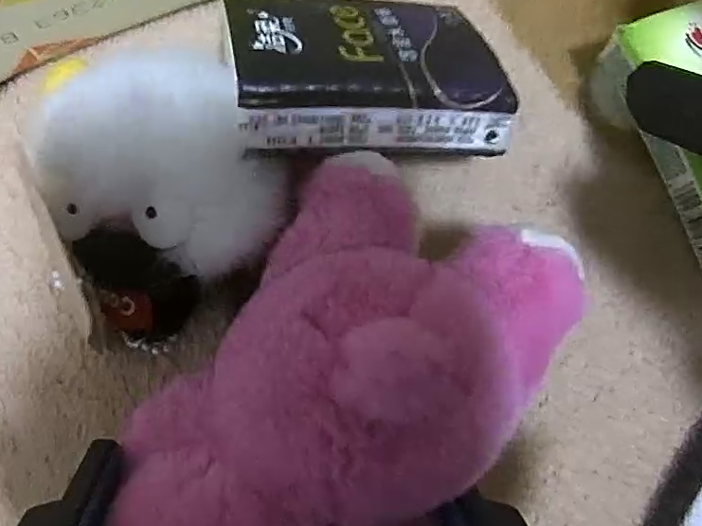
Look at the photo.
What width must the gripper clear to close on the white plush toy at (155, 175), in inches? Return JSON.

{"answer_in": 1.6}

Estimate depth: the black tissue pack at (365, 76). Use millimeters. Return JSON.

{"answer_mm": 115}

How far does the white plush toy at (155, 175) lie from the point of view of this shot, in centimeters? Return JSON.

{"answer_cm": 11.1}

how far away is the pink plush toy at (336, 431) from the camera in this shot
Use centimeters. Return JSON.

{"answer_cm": 8.3}

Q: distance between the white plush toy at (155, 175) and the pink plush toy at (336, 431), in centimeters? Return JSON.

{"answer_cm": 6.0}

